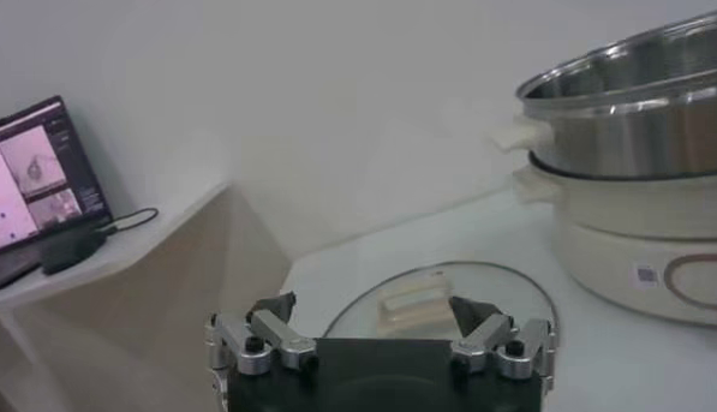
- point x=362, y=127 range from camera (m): 0.73
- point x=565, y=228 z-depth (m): 0.42
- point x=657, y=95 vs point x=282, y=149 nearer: point x=657, y=95
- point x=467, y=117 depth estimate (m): 0.71
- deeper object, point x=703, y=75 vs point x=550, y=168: point x=550, y=168
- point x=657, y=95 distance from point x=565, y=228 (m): 0.17
